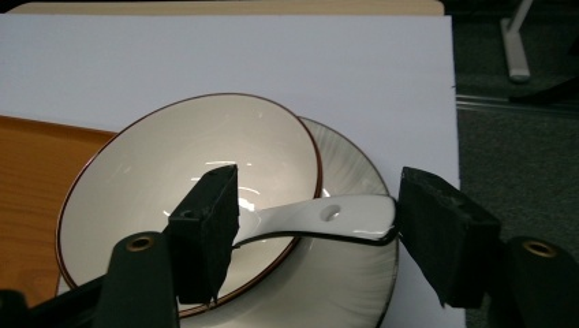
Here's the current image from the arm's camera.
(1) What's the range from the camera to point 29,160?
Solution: Approx. 261 millimeters
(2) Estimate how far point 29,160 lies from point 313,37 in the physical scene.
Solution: Approx. 301 millimeters
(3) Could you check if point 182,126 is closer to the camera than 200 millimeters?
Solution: Yep
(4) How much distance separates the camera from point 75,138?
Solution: Approx. 268 millimeters
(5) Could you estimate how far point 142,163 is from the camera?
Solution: Approx. 160 millimeters
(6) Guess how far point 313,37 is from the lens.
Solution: Approx. 332 millimeters
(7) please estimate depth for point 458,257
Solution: Approx. 67 millimeters
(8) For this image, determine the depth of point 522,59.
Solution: Approx. 1330 millimeters
